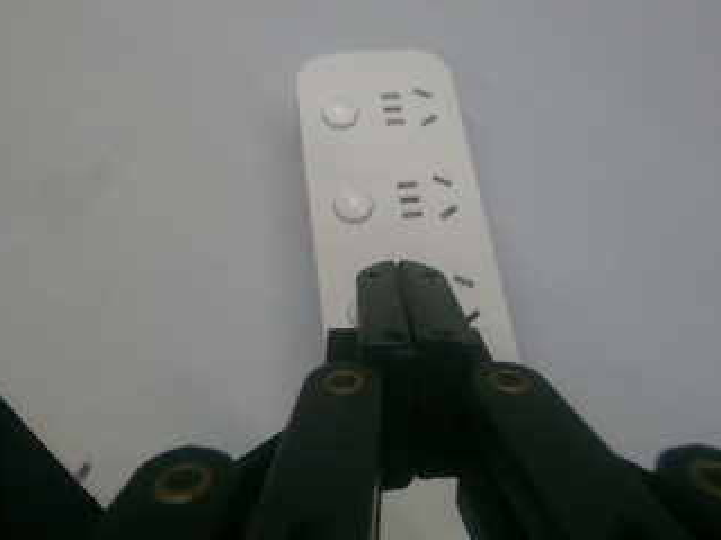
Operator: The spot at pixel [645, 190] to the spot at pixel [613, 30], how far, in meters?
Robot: 0.100
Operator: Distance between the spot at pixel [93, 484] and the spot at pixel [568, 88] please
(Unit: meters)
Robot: 0.283
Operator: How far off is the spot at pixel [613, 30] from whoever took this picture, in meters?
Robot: 0.276
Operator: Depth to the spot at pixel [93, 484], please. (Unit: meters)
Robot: 0.176
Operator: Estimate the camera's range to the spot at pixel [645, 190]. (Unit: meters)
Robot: 0.243
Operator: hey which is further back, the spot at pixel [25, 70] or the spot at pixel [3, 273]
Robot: spot at pixel [25, 70]
